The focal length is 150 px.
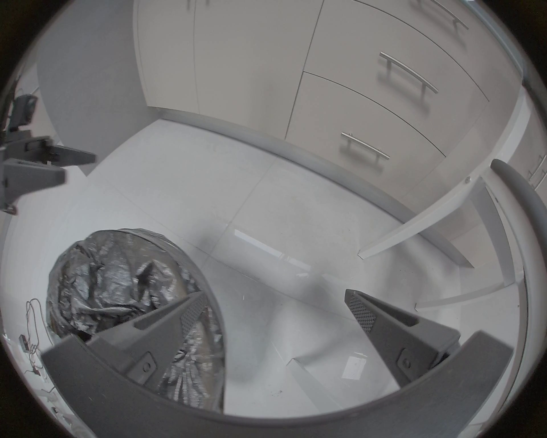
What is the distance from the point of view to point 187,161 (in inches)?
19.48

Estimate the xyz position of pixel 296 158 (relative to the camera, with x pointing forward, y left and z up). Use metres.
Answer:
(0.567, -0.091, 0.242)

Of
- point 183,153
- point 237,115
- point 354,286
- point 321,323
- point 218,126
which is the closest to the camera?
point 321,323

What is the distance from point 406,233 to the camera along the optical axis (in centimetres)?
26.7

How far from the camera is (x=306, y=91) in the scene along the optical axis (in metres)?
0.31

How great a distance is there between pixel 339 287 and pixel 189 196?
0.52m

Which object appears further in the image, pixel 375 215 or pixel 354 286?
pixel 375 215

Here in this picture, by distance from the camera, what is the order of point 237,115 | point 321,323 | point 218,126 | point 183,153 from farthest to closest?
point 218,126
point 183,153
point 237,115
point 321,323

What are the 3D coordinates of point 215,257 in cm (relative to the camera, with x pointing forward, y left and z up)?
(35.4, 14.9, -9.8)

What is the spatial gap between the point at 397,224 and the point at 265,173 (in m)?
0.61

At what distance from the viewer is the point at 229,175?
49.3cm

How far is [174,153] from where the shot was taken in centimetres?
50.6

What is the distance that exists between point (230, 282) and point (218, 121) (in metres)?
0.64

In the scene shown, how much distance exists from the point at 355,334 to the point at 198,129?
100.7 centimetres

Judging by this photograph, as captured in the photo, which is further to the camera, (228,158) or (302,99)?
(228,158)

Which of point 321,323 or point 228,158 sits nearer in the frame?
point 321,323

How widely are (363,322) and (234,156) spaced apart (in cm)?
60.4

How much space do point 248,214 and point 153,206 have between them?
1.006 ft

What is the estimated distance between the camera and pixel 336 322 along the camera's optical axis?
31.9 cm

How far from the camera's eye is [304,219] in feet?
1.50

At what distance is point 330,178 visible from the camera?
1.889ft

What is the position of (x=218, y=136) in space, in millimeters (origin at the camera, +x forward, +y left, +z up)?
(600, 256, 379)

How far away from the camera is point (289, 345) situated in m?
0.28
